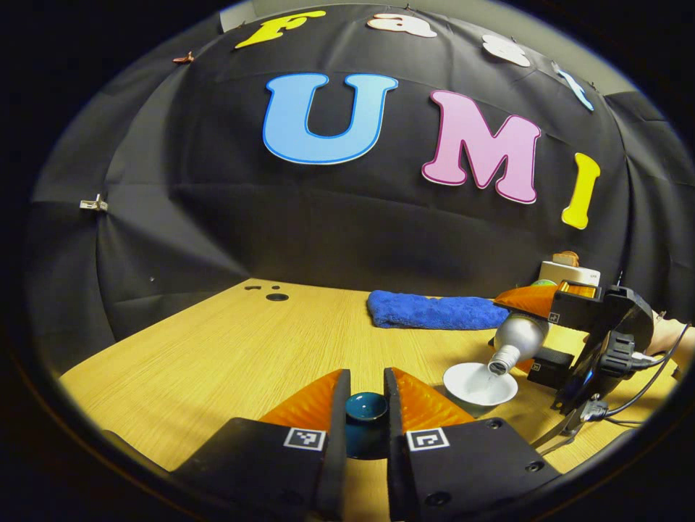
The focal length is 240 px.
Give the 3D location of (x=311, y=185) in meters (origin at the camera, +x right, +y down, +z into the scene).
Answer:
(-0.088, -0.204, 0.516)

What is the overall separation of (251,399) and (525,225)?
2.475 ft

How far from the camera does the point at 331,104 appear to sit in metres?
0.431

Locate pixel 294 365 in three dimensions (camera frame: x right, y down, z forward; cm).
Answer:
(-6.9, 14.6, 25.3)

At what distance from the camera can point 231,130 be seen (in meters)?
0.444

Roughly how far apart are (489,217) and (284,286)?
60.3cm

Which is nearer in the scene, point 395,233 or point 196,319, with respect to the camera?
point 196,319

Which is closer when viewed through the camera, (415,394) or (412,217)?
(415,394)

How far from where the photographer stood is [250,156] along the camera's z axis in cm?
47.8

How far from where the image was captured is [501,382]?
16.2 centimetres

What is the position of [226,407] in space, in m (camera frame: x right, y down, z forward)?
(-0.119, 0.155, 0.152)

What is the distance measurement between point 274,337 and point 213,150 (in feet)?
1.767

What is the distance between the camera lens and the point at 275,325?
0.366m

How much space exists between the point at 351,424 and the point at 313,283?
0.544 meters

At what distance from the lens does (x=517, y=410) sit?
142 mm

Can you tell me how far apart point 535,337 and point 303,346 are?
0.974ft

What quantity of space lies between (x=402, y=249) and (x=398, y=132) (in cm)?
33.7

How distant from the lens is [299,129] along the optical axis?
1.473 feet

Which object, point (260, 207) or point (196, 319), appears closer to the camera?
point (196, 319)

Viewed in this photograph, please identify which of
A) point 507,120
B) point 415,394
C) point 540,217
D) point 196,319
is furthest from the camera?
point 540,217

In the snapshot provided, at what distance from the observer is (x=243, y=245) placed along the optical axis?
0.580 m

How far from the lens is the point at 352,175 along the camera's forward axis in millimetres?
505

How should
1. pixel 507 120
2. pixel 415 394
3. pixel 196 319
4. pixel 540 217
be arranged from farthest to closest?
pixel 540 217 > pixel 507 120 > pixel 196 319 > pixel 415 394
